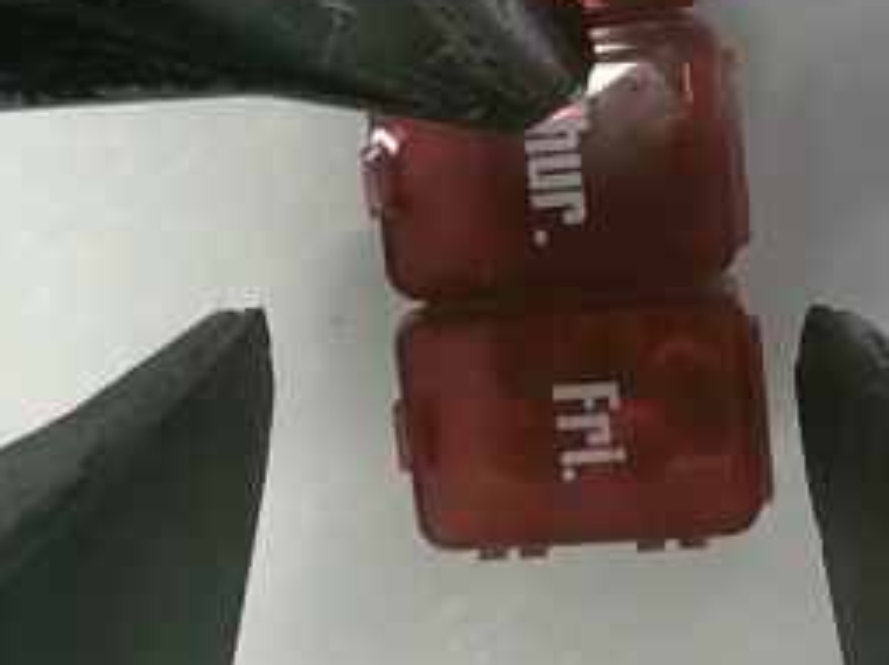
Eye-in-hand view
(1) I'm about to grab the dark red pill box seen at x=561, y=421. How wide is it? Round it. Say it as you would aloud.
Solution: three centimetres
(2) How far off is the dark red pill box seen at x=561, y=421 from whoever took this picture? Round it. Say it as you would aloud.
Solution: fifteen centimetres
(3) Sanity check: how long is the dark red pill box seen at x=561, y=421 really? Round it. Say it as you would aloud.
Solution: four centimetres
